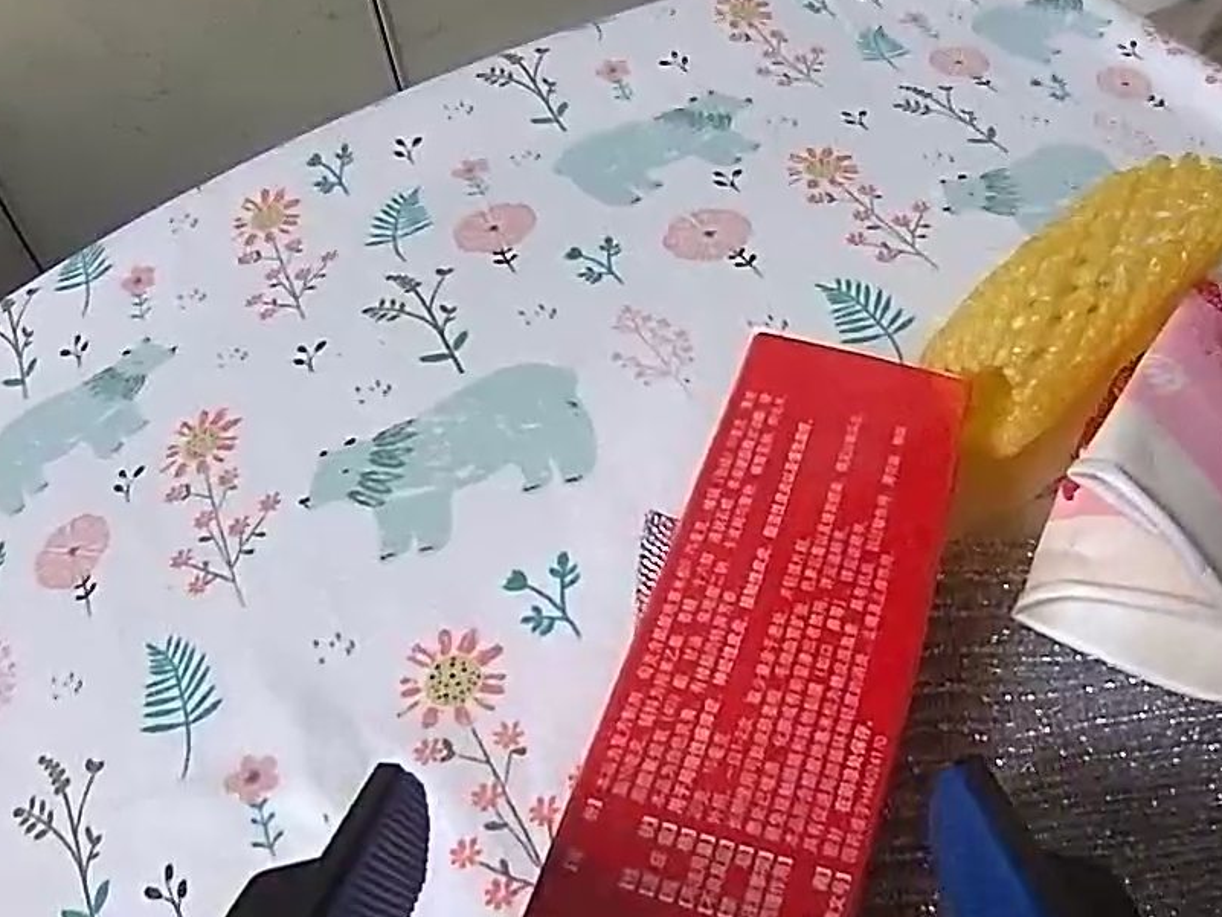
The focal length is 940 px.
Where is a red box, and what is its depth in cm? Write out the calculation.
Position in the image: (755, 739)
Endpoints: (605, 709), (882, 817)
Size in pixels = √((882 − 605)² + (817 − 709)²) = 297 px
Actual size ≈ 4.0 cm
Distance from the camera = focal length × actual size / size in pixels = 940 × 4.0 / 297 = 12.7 cm
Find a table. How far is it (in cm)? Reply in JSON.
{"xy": [115, 601], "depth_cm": 18.3}
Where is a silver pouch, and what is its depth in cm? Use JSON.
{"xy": [1122, 769], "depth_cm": 14.0}
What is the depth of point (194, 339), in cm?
22.8
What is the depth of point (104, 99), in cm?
65.1
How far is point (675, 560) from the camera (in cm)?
14.1
